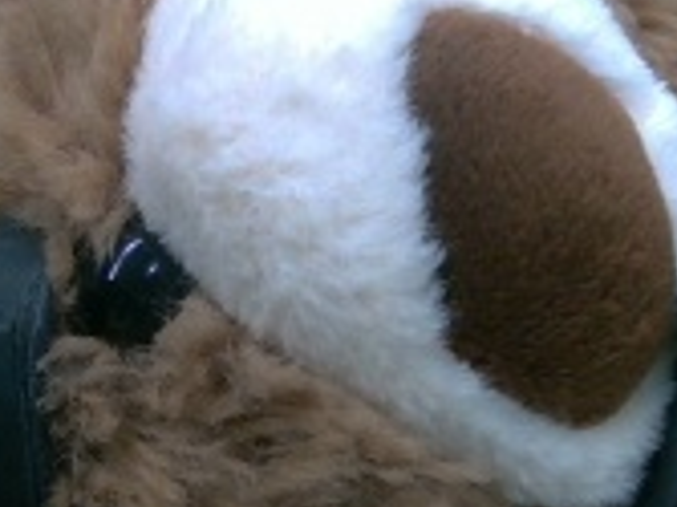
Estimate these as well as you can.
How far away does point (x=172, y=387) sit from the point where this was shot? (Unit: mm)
Approximately 73 mm.

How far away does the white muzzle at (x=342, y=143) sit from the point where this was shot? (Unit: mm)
Approximately 67 mm.

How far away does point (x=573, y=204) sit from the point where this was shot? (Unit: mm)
Approximately 68 mm.

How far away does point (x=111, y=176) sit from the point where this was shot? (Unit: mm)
Approximately 77 mm.

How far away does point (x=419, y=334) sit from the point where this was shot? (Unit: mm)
Approximately 71 mm.

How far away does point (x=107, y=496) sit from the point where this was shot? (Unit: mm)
Approximately 72 mm.

